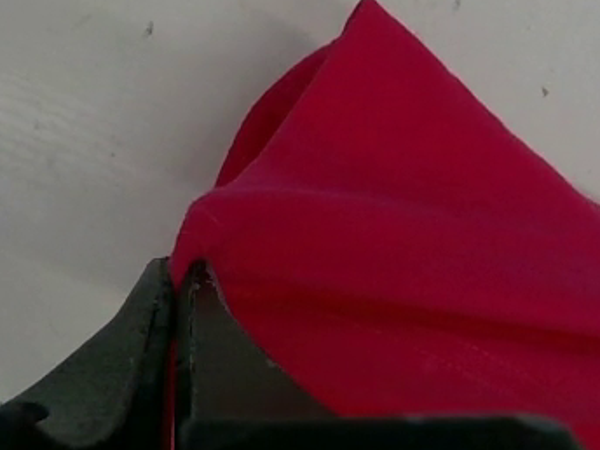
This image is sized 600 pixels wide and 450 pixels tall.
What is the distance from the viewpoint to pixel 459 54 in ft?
0.972

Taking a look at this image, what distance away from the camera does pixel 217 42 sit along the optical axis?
267 mm

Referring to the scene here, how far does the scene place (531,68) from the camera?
1.004 feet

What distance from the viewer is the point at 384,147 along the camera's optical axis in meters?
0.242

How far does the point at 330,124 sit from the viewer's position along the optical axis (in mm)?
236

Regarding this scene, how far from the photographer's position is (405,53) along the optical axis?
10.40 inches

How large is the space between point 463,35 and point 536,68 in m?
0.037

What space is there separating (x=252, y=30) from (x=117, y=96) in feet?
0.200

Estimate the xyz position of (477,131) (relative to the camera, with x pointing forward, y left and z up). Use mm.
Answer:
(265, -66, 36)

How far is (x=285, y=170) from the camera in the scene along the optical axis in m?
0.222

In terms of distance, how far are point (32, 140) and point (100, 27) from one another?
5.2cm

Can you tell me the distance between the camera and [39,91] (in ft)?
0.814

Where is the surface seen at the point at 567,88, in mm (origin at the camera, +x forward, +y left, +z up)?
(311, -118, 61)

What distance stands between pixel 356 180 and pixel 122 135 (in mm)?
93

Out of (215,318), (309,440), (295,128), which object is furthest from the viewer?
(295,128)

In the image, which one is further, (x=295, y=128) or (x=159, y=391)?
(x=295, y=128)

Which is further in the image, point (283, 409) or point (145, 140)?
point (145, 140)

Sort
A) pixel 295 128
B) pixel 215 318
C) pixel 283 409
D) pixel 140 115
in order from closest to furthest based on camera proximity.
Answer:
pixel 283 409
pixel 215 318
pixel 295 128
pixel 140 115

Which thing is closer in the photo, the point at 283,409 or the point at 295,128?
the point at 283,409

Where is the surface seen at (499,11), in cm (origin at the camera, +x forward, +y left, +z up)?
(30.2, -8.7, 9.4)

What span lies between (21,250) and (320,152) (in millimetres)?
118

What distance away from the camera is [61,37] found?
0.820 ft
